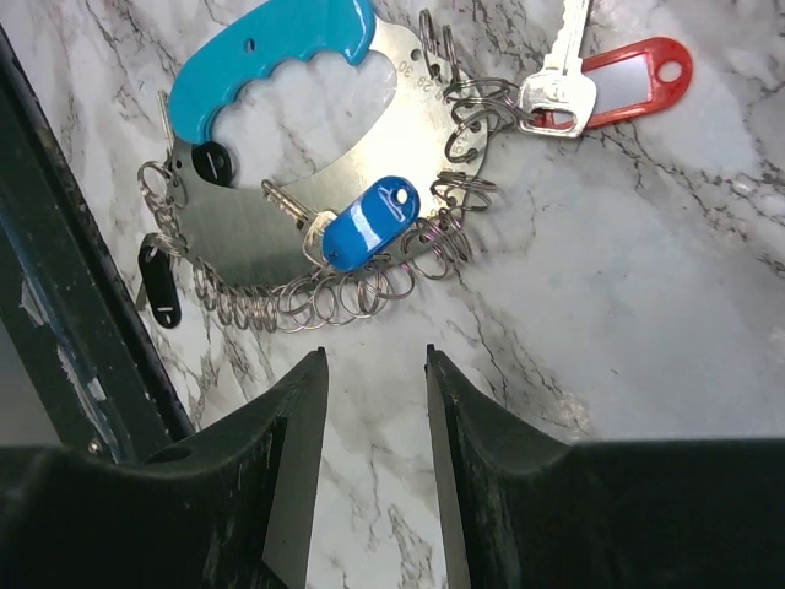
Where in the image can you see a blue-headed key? column 372, row 221
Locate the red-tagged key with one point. column 613, row 84
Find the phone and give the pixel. phone not found
